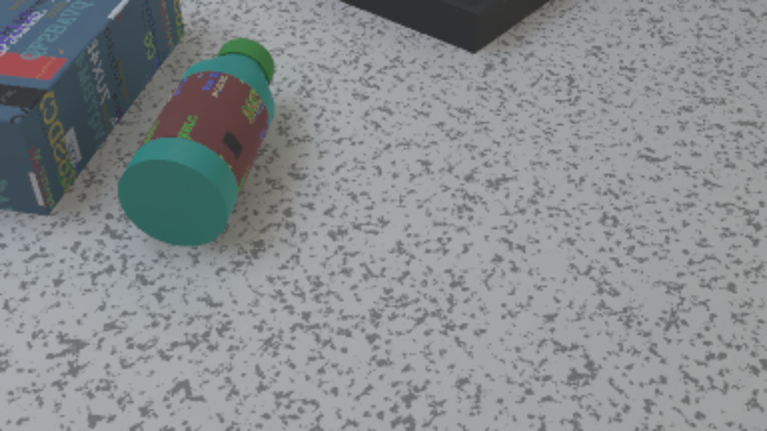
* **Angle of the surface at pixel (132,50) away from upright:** 0°
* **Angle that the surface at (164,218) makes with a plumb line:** 0°
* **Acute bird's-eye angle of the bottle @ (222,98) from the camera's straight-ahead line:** 9°
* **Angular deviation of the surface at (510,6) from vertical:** 1°
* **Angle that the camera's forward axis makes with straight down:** 49°
